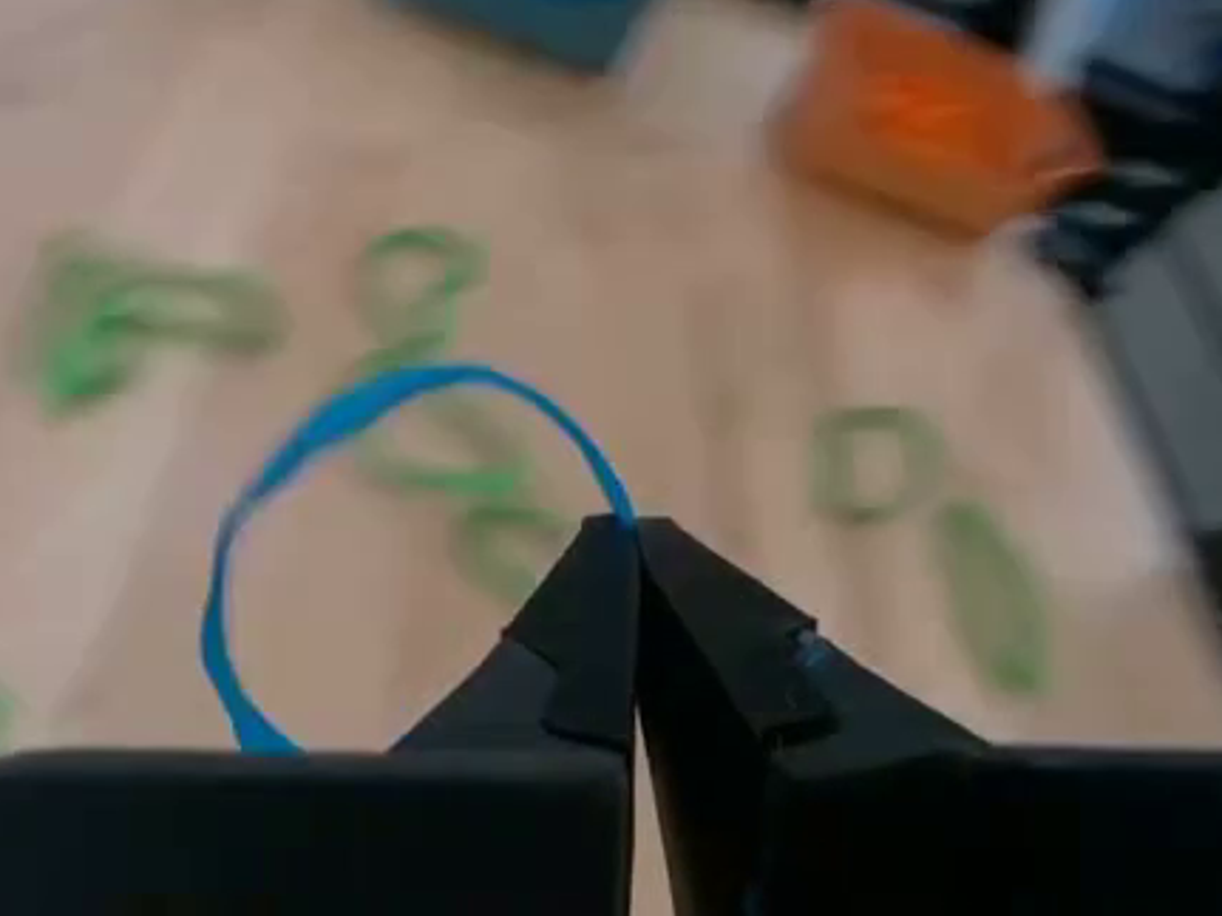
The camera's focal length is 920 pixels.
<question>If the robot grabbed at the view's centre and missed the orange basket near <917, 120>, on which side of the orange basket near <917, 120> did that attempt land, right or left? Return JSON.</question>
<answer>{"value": "left"}</answer>
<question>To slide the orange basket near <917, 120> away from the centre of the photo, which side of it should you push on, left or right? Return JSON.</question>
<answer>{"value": "left"}</answer>
